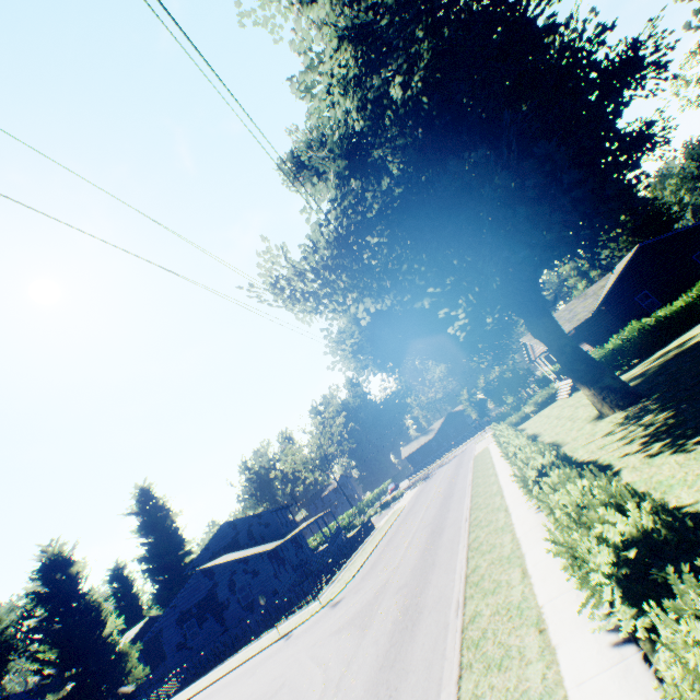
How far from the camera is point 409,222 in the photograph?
1178cm

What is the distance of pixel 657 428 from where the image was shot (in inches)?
457

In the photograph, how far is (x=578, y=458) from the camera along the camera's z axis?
46.4 feet

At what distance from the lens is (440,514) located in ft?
71.9

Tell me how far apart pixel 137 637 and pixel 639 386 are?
5910cm

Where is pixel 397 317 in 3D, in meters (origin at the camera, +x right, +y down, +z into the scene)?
(2.44, -1.66, 17.98)

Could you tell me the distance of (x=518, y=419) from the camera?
120 feet

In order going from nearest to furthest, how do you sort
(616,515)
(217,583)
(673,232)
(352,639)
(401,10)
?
1. (616,515)
2. (401,10)
3. (352,639)
4. (673,232)
5. (217,583)

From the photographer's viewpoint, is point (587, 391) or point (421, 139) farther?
point (587, 391)

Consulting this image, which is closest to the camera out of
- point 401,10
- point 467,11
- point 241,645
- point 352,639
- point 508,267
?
point 401,10

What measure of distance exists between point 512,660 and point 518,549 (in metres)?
4.25

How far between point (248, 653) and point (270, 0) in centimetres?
3258

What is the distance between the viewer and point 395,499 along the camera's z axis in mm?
52375

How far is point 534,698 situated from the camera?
202 inches

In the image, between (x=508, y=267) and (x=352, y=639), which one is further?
(x=508, y=267)

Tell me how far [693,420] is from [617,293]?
75.1 ft

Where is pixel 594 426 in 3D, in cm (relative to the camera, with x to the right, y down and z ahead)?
(1190, 370, 1703)

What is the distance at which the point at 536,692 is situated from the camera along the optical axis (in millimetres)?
5199

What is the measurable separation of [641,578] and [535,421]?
2941cm

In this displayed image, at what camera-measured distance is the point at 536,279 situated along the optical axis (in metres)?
14.4

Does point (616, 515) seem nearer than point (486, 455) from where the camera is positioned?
Yes

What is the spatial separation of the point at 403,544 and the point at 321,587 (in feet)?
25.1

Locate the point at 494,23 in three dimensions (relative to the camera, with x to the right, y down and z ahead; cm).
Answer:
(449, -1011, 1084)
